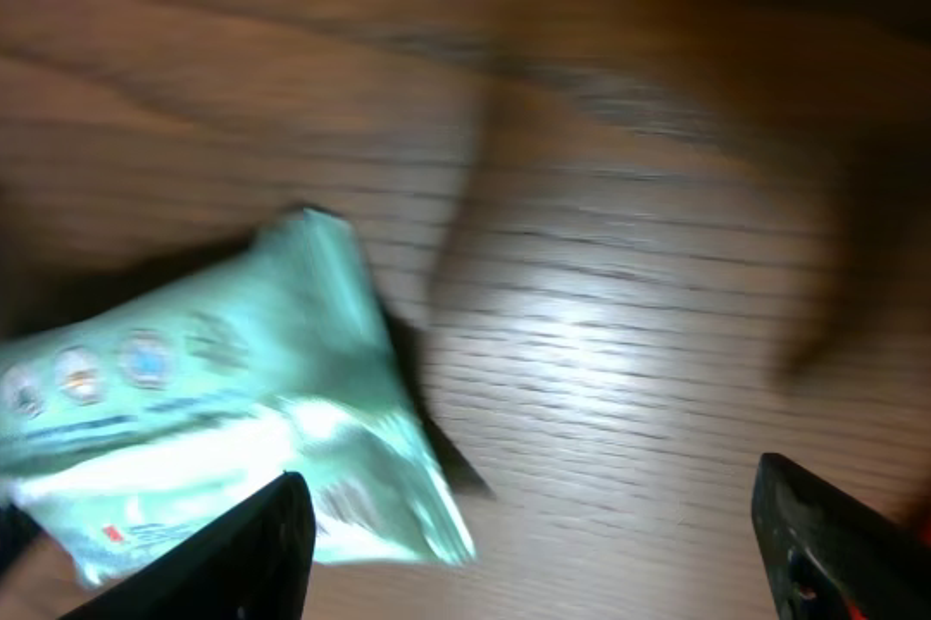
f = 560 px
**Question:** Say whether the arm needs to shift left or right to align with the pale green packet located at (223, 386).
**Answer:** left

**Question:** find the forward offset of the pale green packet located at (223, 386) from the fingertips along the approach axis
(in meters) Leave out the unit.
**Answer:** 0.032

